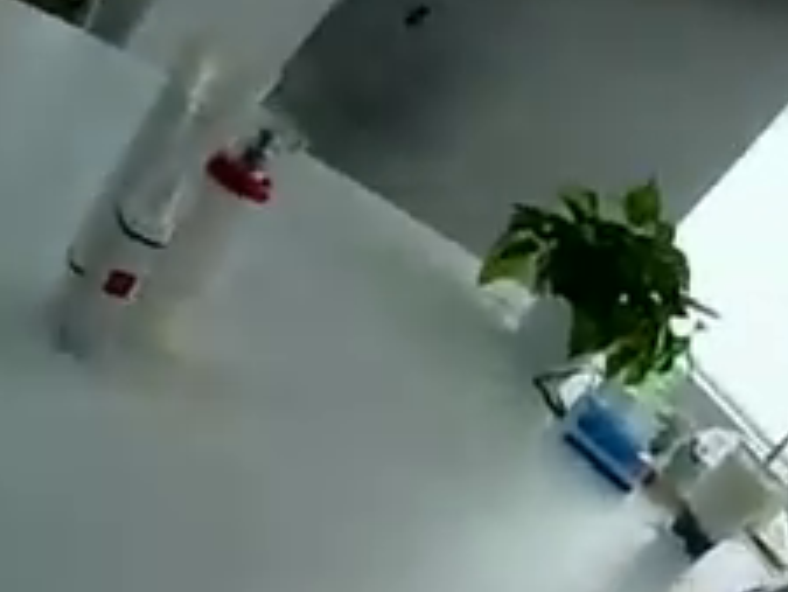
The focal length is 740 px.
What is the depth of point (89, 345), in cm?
38.9
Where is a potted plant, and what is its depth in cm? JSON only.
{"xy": [614, 267], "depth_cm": 119.9}
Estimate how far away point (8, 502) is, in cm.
27.2
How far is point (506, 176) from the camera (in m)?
3.002
